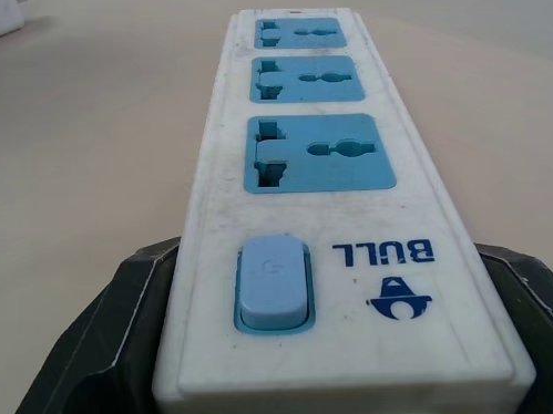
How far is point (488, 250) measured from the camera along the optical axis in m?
0.079

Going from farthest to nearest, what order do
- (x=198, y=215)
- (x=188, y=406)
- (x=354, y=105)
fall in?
(x=354, y=105) → (x=198, y=215) → (x=188, y=406)

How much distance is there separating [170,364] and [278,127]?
65 millimetres

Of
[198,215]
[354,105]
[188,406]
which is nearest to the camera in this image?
[188,406]

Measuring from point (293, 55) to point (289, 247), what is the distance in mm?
90

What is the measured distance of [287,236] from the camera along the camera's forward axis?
0.239ft

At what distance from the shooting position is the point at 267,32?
0.157 m

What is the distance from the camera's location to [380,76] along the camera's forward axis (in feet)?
0.428

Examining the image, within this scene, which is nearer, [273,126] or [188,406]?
[188,406]

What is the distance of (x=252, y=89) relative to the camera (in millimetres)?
125

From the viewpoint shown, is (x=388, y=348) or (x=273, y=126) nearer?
(x=388, y=348)

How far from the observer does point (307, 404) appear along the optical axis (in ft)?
0.198

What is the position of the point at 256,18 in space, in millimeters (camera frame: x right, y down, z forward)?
(-8, -73, 169)

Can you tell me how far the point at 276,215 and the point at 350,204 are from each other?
1.5 centimetres

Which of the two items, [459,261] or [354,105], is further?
[354,105]

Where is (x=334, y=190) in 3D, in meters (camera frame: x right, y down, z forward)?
(0.012, -0.003, 0.088)

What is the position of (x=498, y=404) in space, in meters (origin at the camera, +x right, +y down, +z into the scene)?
(0.032, 0.029, 0.062)

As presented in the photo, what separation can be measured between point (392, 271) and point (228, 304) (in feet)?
0.088

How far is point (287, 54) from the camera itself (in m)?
0.143

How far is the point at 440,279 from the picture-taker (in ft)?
0.228

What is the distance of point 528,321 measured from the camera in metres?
0.065

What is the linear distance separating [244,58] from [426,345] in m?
0.109
